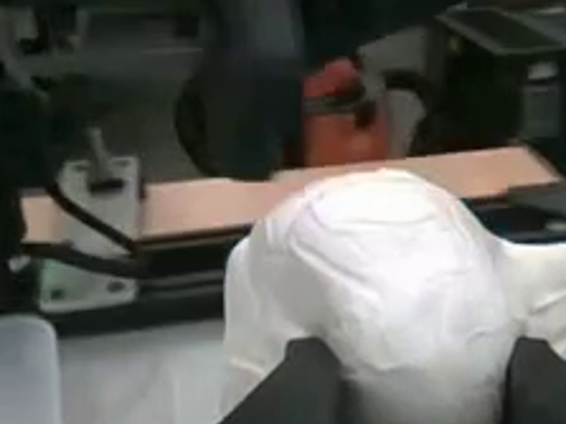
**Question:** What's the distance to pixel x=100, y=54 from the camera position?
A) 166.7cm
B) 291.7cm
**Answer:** B)

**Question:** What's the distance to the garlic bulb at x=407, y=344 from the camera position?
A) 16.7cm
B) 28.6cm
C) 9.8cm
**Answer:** C)

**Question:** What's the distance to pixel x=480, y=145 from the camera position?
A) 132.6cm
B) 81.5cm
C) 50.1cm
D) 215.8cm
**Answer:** D)

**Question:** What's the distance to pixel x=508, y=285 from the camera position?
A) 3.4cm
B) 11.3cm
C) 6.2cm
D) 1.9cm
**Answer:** B)

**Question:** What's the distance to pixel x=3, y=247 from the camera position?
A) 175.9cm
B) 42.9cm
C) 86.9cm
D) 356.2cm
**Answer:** B)

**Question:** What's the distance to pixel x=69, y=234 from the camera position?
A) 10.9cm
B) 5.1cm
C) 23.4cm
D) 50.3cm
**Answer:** D)

